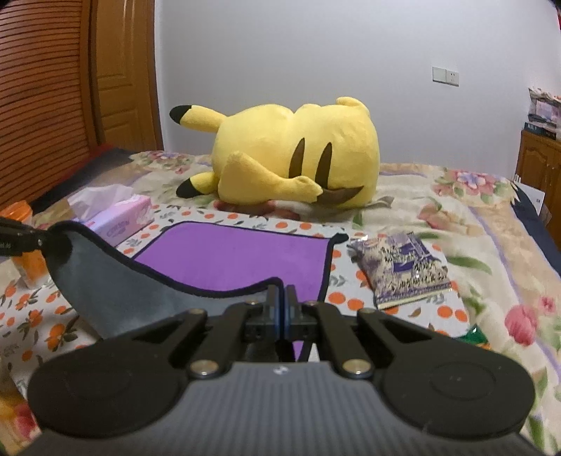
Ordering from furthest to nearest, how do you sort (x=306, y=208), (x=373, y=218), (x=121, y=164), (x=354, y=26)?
(x=354, y=26) > (x=121, y=164) > (x=306, y=208) > (x=373, y=218)

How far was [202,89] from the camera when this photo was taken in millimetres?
1590

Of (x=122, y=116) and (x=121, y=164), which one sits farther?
(x=122, y=116)

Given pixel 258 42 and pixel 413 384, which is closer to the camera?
pixel 413 384

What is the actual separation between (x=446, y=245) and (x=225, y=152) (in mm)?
487

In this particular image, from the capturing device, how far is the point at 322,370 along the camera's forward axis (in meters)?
0.055

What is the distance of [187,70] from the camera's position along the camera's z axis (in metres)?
1.540

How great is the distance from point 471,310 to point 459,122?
4.745ft

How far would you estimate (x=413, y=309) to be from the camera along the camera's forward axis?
0.275 metres

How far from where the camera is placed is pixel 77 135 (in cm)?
70.7

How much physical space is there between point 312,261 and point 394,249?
0.115 m

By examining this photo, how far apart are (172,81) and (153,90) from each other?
165 millimetres

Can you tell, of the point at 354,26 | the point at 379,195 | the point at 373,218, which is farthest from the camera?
the point at 354,26

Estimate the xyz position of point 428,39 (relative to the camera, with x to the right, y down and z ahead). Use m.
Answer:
(0.849, -1.109, 1.014)

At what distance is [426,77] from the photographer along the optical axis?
114.2cm

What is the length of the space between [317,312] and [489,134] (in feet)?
5.778

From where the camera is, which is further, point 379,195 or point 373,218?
point 379,195

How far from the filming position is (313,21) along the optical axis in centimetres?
117.4

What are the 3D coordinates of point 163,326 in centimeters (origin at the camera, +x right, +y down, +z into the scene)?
(-4.0, 3.2, 7.6)

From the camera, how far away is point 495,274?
0.326m

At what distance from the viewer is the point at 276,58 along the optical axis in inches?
53.36

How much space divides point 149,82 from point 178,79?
0.236m

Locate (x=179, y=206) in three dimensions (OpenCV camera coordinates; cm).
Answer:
(-23.0, -5.4, 55.1)
